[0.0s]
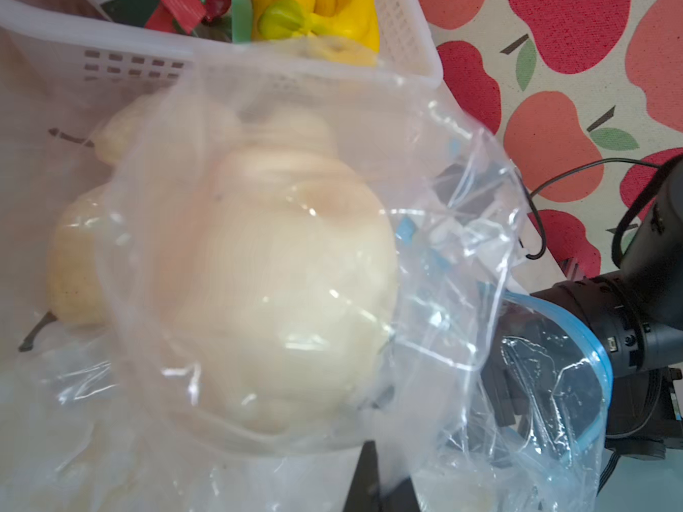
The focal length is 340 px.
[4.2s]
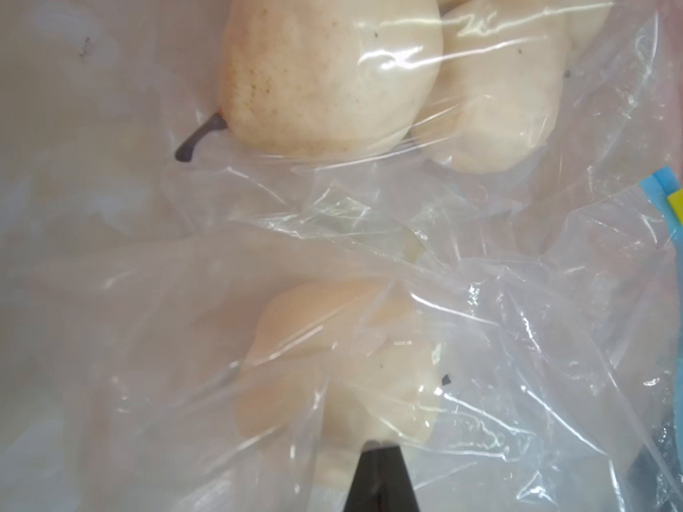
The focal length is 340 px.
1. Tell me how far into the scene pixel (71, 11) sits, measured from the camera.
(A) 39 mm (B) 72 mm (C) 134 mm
(C)
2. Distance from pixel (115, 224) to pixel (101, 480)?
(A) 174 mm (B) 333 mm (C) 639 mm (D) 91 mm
(D)
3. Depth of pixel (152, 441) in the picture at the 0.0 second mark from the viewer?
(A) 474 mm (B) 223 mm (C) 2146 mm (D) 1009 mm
(B)
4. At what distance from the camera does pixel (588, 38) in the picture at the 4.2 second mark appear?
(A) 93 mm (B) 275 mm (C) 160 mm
(C)
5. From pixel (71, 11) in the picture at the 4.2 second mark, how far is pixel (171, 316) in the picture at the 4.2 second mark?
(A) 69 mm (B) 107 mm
(B)
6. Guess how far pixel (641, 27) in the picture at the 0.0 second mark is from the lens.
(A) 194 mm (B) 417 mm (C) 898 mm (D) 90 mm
(B)
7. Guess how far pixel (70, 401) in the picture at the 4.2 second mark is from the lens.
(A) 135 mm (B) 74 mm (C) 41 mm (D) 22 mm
(A)
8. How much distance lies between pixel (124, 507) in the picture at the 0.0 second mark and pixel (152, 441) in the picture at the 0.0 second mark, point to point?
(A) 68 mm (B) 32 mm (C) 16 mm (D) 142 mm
(B)
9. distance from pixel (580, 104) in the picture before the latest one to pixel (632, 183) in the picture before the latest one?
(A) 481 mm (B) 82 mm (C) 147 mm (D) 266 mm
(C)
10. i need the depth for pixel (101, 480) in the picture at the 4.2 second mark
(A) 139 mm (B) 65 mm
(A)
